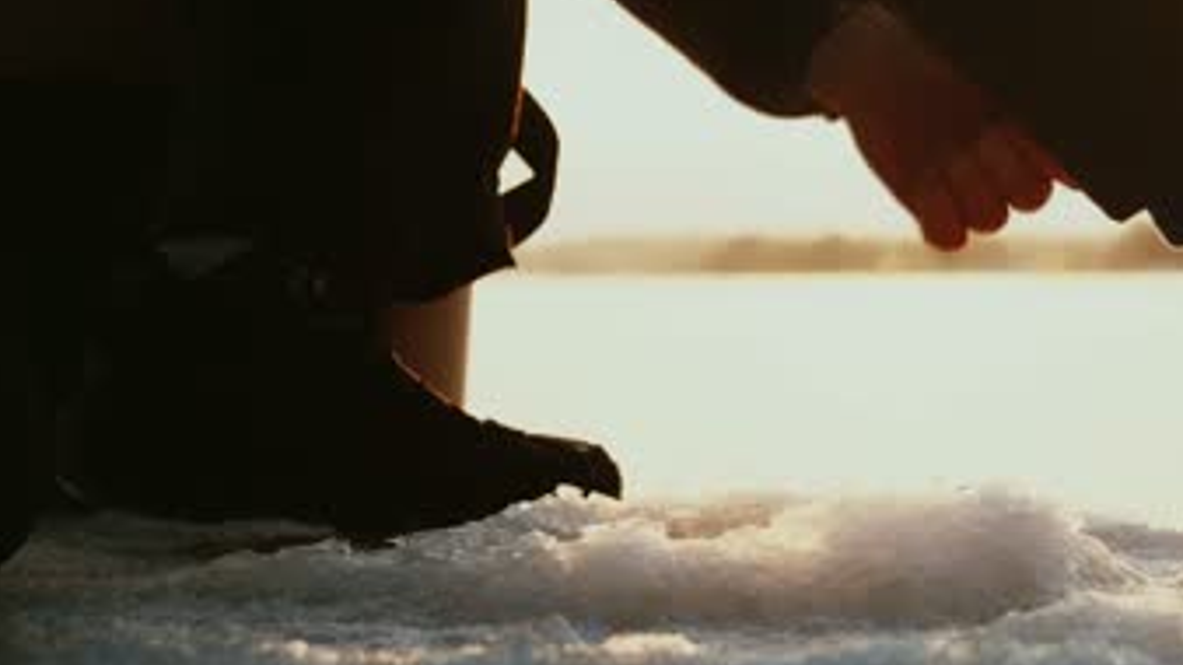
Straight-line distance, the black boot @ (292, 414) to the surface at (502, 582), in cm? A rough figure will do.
Around 15cm, point to point.
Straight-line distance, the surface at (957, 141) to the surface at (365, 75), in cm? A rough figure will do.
Around 35cm, point to point.
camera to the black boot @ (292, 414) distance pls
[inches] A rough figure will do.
The depth is 53in.
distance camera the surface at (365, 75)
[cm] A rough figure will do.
Its depth is about 135cm.
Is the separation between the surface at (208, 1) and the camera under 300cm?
yes
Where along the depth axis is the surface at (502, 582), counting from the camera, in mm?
Approximately 1304mm.
